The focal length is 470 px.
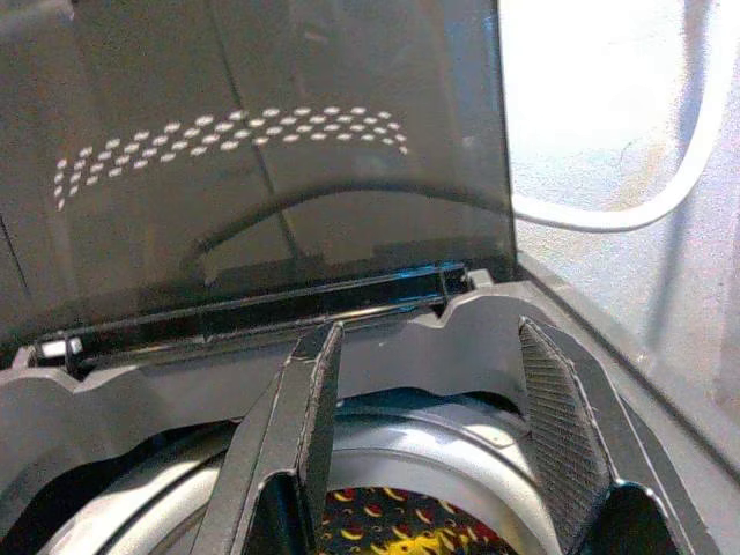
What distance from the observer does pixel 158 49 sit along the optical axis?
0.299 metres

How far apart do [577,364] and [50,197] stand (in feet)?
1.194

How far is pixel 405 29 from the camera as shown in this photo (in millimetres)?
308

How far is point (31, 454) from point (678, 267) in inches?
26.30

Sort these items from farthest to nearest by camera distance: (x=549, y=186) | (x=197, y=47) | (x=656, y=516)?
(x=549, y=186), (x=197, y=47), (x=656, y=516)

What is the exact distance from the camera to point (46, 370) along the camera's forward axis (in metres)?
0.335

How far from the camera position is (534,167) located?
0.494m

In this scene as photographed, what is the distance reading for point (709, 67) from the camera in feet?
1.477

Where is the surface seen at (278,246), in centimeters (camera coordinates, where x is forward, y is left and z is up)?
(35.5, 7.3, 2.3)

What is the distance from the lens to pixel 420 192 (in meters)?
0.346

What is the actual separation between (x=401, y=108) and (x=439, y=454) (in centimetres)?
29.5

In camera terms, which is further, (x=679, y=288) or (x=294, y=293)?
(x=679, y=288)

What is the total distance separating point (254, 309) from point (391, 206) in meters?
0.131

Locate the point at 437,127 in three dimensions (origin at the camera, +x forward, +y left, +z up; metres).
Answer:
(0.331, -0.044, 0.106)

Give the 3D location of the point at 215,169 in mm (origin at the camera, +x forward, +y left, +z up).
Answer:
(331, 113, 77)

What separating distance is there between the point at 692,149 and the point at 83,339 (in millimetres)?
548

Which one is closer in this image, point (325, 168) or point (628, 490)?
point (628, 490)

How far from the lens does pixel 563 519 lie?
0.079 meters

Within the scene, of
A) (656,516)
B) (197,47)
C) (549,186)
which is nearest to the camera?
(656,516)

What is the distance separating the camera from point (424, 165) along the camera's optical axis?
34.0 centimetres

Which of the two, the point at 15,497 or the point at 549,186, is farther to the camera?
the point at 549,186

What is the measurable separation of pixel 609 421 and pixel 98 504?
42.9 cm

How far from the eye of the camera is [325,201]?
0.346 m
